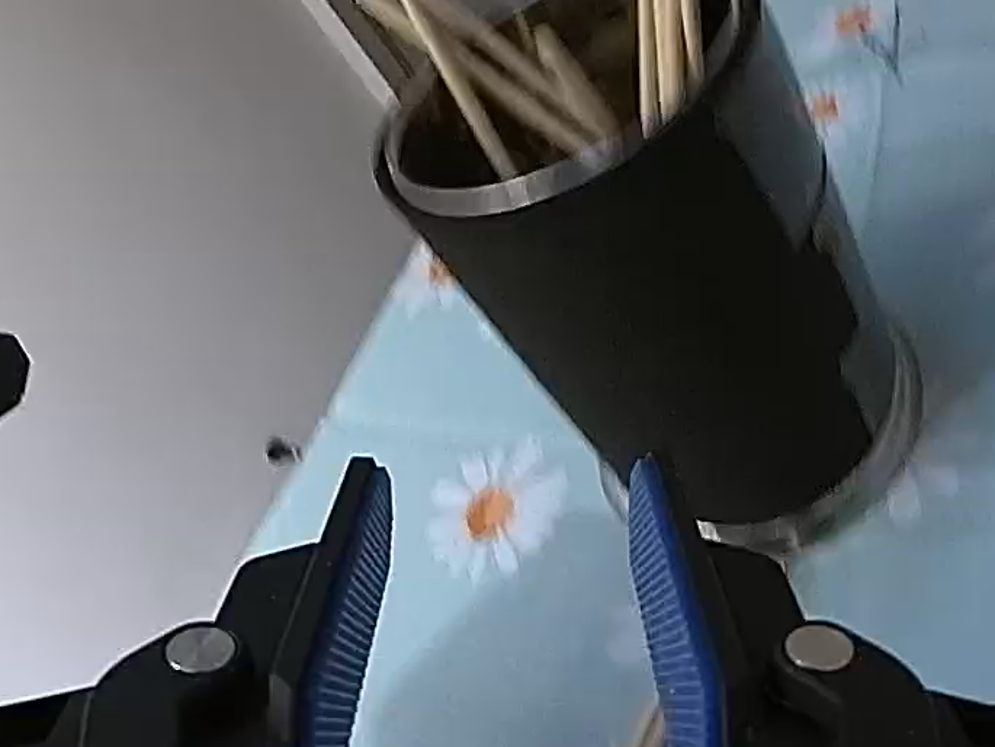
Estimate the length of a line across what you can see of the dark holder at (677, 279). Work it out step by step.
Real size ~ 9.4 cm
Opposite edges: (535, 374), (819, 143)
Size in pixels = sqrt((819 - 535)**2 + (374 - 143)**2) = 366 px
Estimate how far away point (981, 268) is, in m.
0.295
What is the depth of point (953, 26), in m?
0.389
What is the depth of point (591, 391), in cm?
23.3
